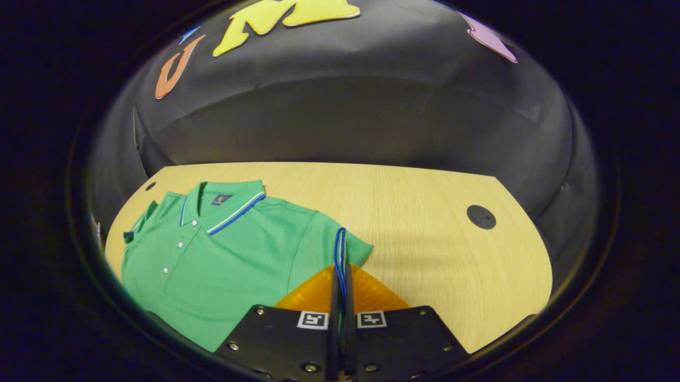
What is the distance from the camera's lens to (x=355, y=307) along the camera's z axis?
0.076 m

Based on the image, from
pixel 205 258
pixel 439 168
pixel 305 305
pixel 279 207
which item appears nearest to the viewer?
pixel 305 305

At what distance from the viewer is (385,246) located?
155mm

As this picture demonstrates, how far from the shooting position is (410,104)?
0.221 meters

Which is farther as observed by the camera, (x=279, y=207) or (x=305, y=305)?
(x=279, y=207)

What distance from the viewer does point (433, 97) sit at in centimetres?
20.2

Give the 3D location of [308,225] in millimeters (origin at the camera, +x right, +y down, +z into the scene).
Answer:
(-35, 38, 184)

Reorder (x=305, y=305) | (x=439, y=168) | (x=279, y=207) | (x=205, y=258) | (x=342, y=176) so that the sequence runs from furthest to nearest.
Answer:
(x=439, y=168) > (x=342, y=176) > (x=279, y=207) > (x=205, y=258) > (x=305, y=305)

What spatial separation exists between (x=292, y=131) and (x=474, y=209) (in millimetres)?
340

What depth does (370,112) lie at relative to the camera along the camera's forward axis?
0.802ft

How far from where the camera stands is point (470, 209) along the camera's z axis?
191mm

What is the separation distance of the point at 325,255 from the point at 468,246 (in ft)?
0.516

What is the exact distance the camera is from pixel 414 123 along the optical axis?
244 mm

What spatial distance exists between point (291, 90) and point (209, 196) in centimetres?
24.8

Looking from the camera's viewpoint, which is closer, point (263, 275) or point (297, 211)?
point (263, 275)

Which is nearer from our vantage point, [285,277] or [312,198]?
[285,277]

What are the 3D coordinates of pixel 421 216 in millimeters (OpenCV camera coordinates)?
(98, 28, 186)

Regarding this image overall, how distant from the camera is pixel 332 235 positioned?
17.1 centimetres

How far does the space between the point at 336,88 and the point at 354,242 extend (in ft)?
0.838

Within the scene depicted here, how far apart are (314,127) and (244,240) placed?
23.5 cm

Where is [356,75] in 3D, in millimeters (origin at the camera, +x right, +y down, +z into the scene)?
(25, -214, 199)

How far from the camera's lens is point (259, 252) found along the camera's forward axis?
15.3cm

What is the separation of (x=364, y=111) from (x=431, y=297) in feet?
0.969
